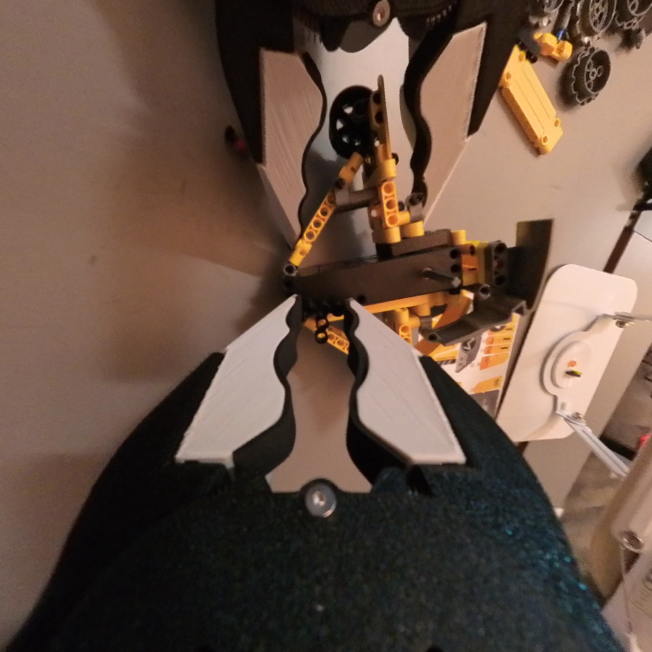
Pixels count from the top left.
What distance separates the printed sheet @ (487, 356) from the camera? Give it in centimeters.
30.4 cm
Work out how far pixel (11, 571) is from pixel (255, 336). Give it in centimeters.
30.3 cm
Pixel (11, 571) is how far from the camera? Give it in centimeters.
21.0 cm
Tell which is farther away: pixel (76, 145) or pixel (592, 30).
Pixel (592, 30)
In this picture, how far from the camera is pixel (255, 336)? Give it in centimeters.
10.3 cm
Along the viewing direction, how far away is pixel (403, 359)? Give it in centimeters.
9.3 cm
